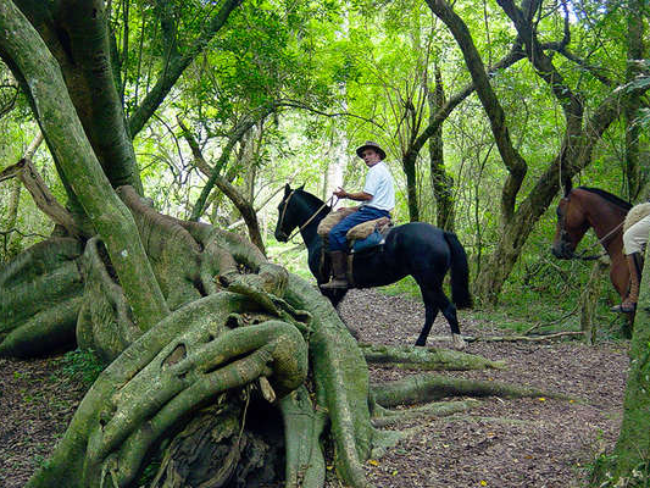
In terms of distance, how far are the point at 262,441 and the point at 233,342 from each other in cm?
99

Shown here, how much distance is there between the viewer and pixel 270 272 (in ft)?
16.3

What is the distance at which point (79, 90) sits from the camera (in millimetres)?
6732

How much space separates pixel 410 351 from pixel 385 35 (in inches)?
499

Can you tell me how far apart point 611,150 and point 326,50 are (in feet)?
28.3

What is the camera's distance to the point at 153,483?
3.86 meters

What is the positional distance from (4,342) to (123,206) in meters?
4.13

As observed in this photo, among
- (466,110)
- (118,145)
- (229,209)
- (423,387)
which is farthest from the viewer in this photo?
(229,209)

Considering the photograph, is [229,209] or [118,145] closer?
[118,145]

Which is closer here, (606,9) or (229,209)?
(606,9)

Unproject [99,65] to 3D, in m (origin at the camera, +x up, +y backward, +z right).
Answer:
(1.97, -6.57, -2.49)

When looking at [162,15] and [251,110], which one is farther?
[251,110]

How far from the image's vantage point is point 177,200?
49.2ft

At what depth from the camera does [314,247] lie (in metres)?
9.86

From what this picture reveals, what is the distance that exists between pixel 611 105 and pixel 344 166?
1365cm

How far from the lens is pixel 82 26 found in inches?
242

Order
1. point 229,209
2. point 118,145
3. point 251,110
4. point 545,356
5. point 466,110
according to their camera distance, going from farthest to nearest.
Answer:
point 229,209
point 466,110
point 251,110
point 545,356
point 118,145

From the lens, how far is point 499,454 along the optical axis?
464cm

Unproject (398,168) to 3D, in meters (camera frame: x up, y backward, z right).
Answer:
(2.71, -21.62, 2.65)

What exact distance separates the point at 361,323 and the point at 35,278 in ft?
21.6

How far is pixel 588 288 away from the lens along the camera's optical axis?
9819 millimetres

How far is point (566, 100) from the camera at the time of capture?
11.2 meters

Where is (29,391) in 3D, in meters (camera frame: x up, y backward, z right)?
(-1.61, -6.52, -3.23)
